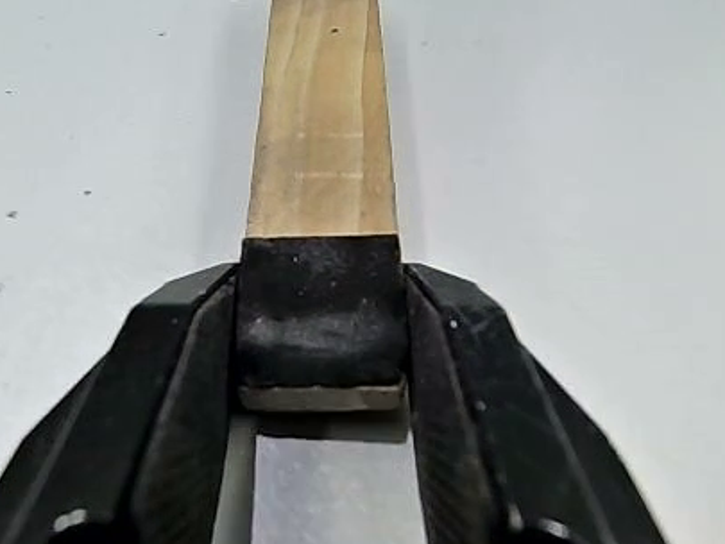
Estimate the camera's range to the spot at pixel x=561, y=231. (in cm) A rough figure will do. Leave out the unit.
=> 12
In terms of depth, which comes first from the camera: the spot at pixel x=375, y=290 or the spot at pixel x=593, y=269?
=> spot at pixel x=375, y=290
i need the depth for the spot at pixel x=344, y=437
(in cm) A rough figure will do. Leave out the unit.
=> 10
